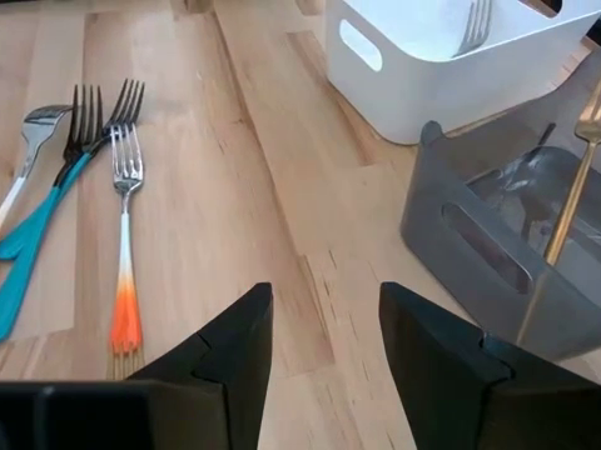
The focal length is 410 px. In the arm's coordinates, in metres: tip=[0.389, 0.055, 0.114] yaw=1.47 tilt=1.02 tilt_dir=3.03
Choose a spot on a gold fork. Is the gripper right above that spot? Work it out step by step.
Gold fork: at (600, 128)
Spot straight below the gripper: (309, 414)
Gap right in the picture ≈ 0.194 m
Gap up in the picture ≈ 0.162 m
Picture right, in the arm's axes = (cos(yaw), sin(yaw)) = (cos(1.47), sin(1.47)) = (0.101, 0.995)
Picture up, in the arm's axes = (-sin(yaw), cos(yaw)) = (-0.995, 0.101)
Move = gap right × picture right + gap up × picture up = 0.194 × (0.101, 0.995) + 0.162 × (-0.995, 0.101) = (-0.142, 0.209) m
Goal = tip + move = (0.389, 0.055) + (-0.142, 0.209) = (0.247, 0.264) m
Length of the move = √((-0.142)² + 0.209²) = 0.253 m
Lined up (within 0.02 m)? 0.253 ≥ 0.02, so no
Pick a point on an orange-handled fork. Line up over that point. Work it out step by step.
Orange-handled fork: at (124, 238)
Spot straight below the gripper: (309, 414)
Gap right in the picture ≈ -0.118 m
Gap up in the picture ≈ 0.105 m
Picture right, in the arm's axes = (cos(yaw), sin(yaw)) = (cos(1.47), sin(1.47)) = (0.101, 0.995)
Picture up, in the arm's axes = (-sin(yaw), cos(yaw)) = (-0.995, 0.101)
Move = gap right × picture right + gap up × picture up = -0.118 × (0.101, 0.995) + 0.105 × (-0.995, 0.101) = (-0.116, -0.107) m
Goal = tip + move = (0.389, 0.055) + (-0.116, -0.107) = (0.273, -0.052) m
Length of the move = √((-0.116)² + (-0.107)²) = 0.158 m
Lined up already (within 0.02 m)? 0.158 ≥ 0.02, so no
